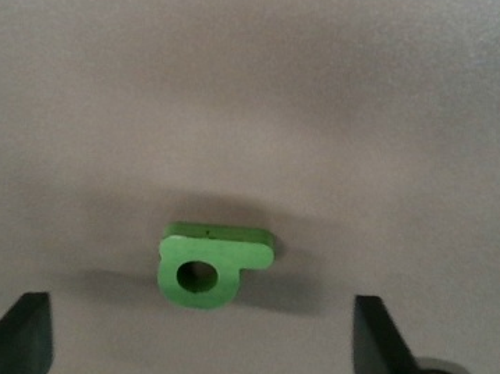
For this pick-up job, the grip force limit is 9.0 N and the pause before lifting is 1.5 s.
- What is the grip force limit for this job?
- The grip force limit is 9.0 N.
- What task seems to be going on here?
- The gripper seems to be positioned to pick up the object lying on the surface.
- Relative to the gripper's current aim, how far over and up or down is the green letter at (211,266) in cm? Reply in plain English.
- Centering the claw on the green letter at (211,266) means moving it 0.3 centimetres right and 2.0 centimetres up.
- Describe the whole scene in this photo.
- A single green piece shaped like a lowercase letter, with a round hole through it, rests on a plain greyish surface. Dark gripper fingers show at the lower left and lower right edges. The lighting is dim and uneven, and the piece casts soft shadows.
